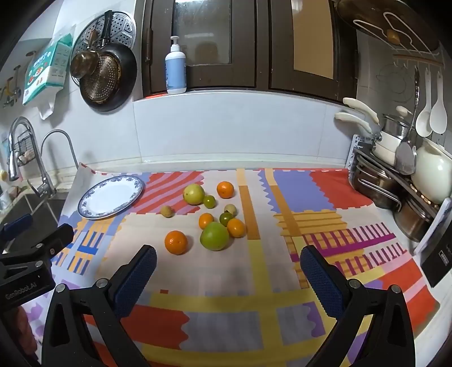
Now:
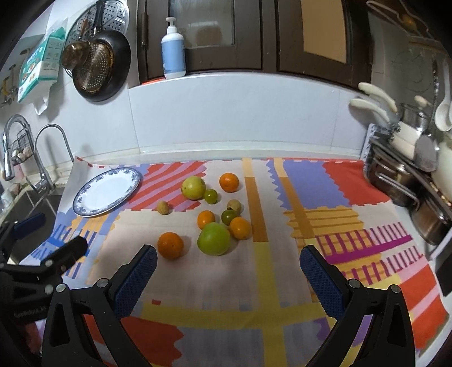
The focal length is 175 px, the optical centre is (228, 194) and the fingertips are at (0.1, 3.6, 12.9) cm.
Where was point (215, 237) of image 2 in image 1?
[215, 234]
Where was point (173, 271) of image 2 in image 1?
[178, 264]
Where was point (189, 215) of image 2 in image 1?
[190, 218]
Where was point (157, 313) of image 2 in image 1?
[165, 301]
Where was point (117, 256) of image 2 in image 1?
[124, 254]
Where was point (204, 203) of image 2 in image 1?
[203, 207]
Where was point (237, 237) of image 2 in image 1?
[233, 235]
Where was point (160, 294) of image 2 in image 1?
[167, 284]
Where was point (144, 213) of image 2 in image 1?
[149, 217]
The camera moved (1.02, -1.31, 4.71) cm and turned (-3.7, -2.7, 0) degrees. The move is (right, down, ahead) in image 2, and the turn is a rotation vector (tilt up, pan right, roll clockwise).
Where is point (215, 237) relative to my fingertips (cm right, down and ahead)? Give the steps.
In image 1: (215, 234)
Lens distortion: small
Without the rotation = (215, 234) rotated by (3.7, 2.7, 0) degrees = (223, 222)
Shift in y = 222 - 237 = -15 px
Pixels from centre = 222 - 194 = 28 px
Depth = (focal length × move down - pixels from centre × move ahead) / shift = (175 × (-1.31) - 28 × 4.71) / (-15) = (-229.25 - 131.88) / (-15) = -361.13 / (-15) = 24.1 cm
Right of the camera ≈ -1.9 cm
Down from the camera ≈ 6.1 cm
Offset = (right, down, depth) - fingertips = (-1.9, 6.1, 24.1) - (0.1, 3.6, 12.9) = (-2.0, 2.5, 11.2) cm
Between the fingers? no
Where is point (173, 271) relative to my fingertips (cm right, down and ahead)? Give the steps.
In image 1: (178, 264)
Lens distortion: too large to triangulate
Depth by eye ≈ 23.0 cm
Right of the camera ≈ -8.2 cm
Down from the camera ≈ 11.4 cm
Offset = (right, down, depth) - fingertips = (-8.2, 11.4, 23.0) - (0.1, 3.6, 12.9) = (-8.3, 7.8, 10.1) cm
Between the fingers? no
